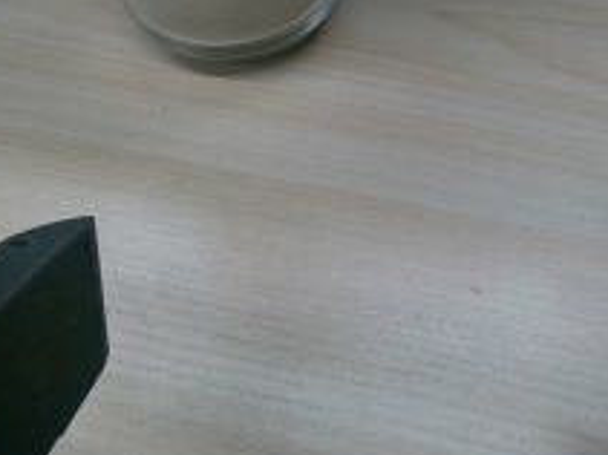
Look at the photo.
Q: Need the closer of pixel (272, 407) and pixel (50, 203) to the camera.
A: pixel (272, 407)
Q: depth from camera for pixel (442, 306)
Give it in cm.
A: around 18.4 cm
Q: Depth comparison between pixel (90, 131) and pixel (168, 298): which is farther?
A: pixel (90, 131)
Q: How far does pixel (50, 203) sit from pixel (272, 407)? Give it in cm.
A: around 10.5 cm
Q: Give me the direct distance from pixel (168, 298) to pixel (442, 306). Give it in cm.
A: around 8.2 cm
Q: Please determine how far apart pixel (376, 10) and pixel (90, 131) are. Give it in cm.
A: around 12.4 cm
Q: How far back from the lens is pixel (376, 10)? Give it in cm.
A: around 25.7 cm
